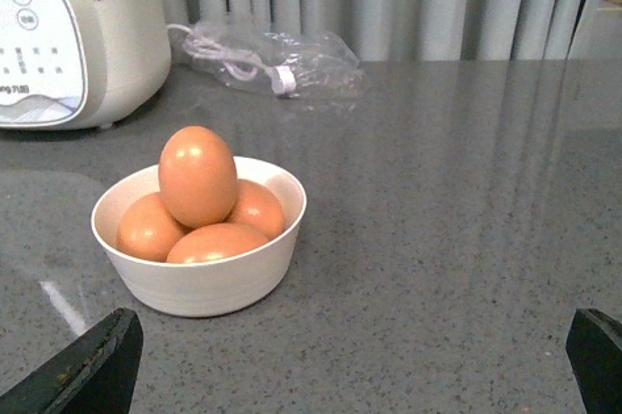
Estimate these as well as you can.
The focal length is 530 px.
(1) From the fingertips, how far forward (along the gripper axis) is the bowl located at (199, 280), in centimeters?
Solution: 12.1 cm
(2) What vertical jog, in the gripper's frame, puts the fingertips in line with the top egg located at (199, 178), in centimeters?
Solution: 5.2 cm down
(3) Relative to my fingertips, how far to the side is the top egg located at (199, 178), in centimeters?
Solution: 6.2 cm to the left
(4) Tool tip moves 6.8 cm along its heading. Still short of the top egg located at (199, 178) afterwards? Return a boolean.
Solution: true
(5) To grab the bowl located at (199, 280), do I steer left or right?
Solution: left
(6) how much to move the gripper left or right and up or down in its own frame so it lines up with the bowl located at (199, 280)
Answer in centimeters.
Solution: 5.8 cm to the left / 8.5 cm down
